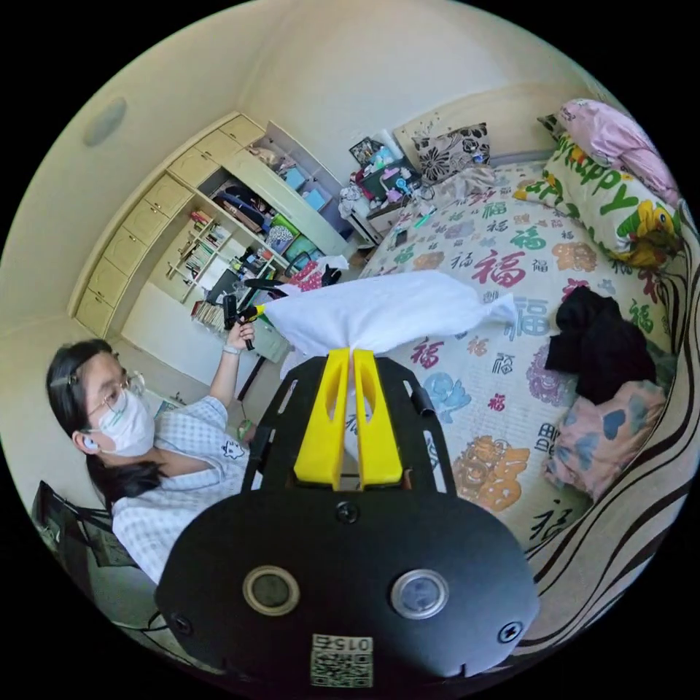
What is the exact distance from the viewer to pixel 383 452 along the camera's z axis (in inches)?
2.55

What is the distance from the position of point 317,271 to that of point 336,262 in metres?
0.17

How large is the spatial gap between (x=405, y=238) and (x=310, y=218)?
182.7 cm

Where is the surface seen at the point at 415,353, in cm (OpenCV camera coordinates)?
(23.3, -0.6, 67.6)

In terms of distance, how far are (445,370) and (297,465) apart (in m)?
0.59

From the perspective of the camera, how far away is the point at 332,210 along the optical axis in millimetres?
2600

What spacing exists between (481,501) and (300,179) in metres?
3.46

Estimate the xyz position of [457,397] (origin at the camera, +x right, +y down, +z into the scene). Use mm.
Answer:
(298, 114, 504)

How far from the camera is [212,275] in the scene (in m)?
2.33

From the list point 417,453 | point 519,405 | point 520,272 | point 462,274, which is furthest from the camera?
point 462,274

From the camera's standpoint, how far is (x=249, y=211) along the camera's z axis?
198.9 cm

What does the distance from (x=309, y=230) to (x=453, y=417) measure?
2732 mm

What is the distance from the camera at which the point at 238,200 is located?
187.3cm

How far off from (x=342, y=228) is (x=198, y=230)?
2111mm

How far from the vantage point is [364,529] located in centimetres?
4.0

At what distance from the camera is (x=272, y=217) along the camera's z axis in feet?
7.39

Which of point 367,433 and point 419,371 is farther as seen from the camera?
point 419,371

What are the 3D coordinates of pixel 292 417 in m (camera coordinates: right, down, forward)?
(-0.022, 0.025, 0.077)

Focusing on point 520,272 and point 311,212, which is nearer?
point 520,272

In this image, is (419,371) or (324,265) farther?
(324,265)

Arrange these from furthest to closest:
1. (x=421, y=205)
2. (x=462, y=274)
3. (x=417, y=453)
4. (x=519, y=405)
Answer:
(x=421, y=205) > (x=462, y=274) > (x=519, y=405) > (x=417, y=453)

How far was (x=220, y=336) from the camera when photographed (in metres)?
2.40

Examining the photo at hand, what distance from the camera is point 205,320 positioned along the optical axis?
6.678 ft
